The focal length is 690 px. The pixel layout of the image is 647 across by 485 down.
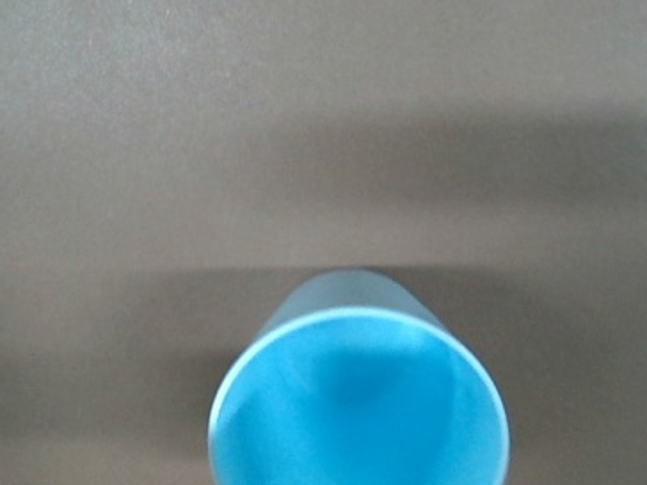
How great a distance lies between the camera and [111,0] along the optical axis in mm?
232

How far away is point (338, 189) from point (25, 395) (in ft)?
0.48

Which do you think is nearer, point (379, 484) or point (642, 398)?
point (379, 484)

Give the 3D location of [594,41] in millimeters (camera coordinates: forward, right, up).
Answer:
(233, 90, 66)

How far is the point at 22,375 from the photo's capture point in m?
0.26

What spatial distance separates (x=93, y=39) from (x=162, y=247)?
7.5 centimetres

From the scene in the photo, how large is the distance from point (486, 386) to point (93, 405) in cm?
15.9

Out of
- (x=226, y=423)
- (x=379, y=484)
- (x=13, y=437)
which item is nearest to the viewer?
(x=226, y=423)

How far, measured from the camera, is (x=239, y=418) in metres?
0.21

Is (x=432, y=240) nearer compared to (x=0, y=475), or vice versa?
(x=432, y=240)

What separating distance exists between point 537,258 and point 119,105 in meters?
0.16

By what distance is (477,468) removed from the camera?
0.629ft

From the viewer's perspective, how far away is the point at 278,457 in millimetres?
219

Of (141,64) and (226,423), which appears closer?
(226,423)

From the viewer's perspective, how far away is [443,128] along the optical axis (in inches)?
9.44

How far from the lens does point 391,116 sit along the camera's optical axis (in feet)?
0.78

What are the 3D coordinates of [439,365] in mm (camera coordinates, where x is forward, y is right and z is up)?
(244, 41, -44)

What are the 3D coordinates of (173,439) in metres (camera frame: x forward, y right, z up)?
(0.265, -0.059, -0.077)

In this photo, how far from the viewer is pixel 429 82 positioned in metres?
0.24

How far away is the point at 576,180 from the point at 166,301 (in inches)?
6.02

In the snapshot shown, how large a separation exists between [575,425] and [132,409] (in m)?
0.17

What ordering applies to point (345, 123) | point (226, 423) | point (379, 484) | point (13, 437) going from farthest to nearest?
1. point (13, 437)
2. point (345, 123)
3. point (379, 484)
4. point (226, 423)

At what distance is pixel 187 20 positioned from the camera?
23.3 cm
